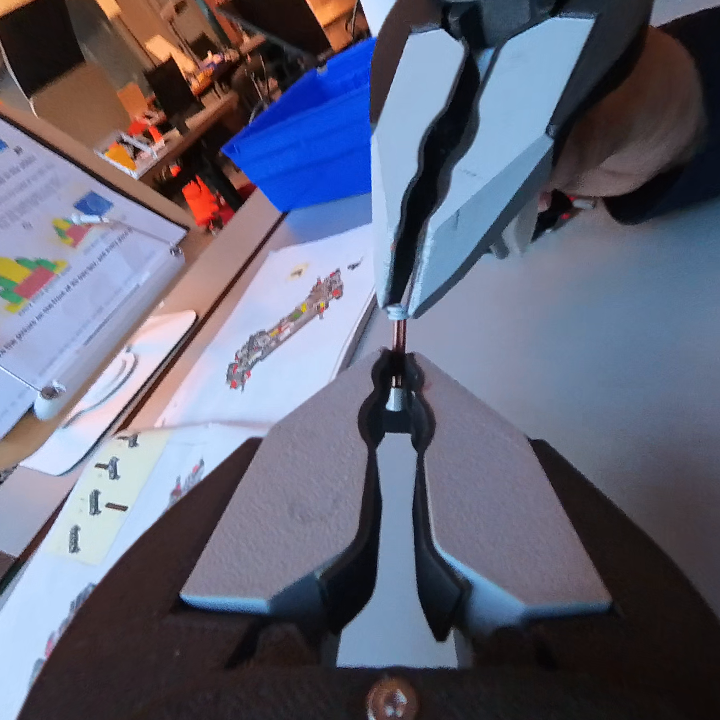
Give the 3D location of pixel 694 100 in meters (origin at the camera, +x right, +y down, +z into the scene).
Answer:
(0.145, -0.111, 0.189)

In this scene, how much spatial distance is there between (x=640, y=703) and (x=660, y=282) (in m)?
0.235

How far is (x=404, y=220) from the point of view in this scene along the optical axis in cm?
14.3

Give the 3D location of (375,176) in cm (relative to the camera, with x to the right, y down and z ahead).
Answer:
(0.6, -6.2, 15.7)

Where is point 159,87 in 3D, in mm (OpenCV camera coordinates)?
(-1663, -2275, 4140)

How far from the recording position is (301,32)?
2.984 feet

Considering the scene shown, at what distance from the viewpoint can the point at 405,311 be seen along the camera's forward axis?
0.142m

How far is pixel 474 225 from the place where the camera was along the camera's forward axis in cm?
13.4

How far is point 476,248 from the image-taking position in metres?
0.136

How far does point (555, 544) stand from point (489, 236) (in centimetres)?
9.8

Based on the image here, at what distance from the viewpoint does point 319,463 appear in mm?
88

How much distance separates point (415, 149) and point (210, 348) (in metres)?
0.353

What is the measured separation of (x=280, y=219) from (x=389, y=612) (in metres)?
0.577

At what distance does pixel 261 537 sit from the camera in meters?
0.073

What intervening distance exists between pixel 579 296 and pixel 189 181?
212.2 cm

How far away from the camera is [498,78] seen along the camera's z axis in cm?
14.3

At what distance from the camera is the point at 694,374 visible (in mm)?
182

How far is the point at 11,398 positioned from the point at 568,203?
42.2 centimetres
